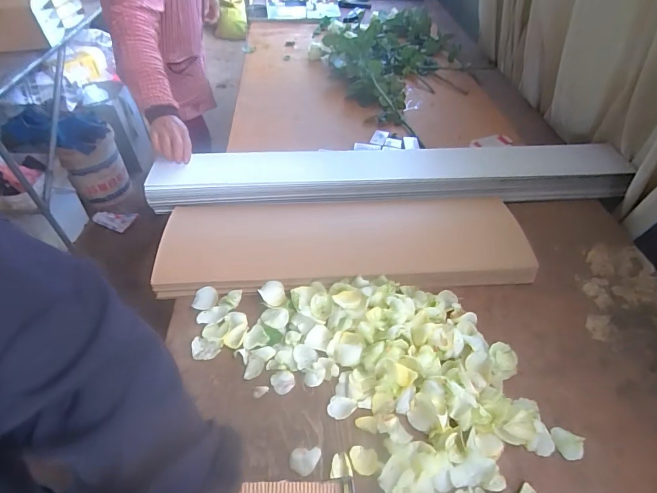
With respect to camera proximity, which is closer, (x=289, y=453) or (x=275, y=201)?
(x=289, y=453)

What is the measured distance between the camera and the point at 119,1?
0.90m

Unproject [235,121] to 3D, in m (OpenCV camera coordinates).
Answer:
(-0.287, -0.386, 1.205)

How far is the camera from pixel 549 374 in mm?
606

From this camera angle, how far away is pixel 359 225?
0.79m

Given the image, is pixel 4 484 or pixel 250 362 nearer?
pixel 4 484

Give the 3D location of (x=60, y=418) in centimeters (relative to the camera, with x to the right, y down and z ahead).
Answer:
(-17.8, 11.4, 25.8)

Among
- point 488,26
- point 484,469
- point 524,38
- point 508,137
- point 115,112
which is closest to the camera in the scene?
point 484,469

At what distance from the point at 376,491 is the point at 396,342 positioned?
7.94 inches

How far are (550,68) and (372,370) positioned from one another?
1.09 meters

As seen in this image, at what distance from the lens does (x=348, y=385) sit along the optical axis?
22.84 inches

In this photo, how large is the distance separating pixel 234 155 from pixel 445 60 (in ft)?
3.19

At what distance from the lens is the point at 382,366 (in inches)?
23.06

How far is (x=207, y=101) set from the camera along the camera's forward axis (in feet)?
4.74

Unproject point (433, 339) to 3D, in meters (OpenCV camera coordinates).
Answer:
(0.165, 0.146, 0.611)

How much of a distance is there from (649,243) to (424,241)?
1.653 feet

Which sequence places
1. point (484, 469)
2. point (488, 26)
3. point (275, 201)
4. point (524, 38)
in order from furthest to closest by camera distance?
1. point (488, 26)
2. point (524, 38)
3. point (275, 201)
4. point (484, 469)

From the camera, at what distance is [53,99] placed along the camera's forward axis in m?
1.59

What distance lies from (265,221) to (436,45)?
3.789ft

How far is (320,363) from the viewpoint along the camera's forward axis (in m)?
0.61

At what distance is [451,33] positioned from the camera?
1.59 metres

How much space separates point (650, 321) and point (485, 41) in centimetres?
124.4

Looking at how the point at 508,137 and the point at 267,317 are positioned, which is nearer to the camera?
the point at 267,317
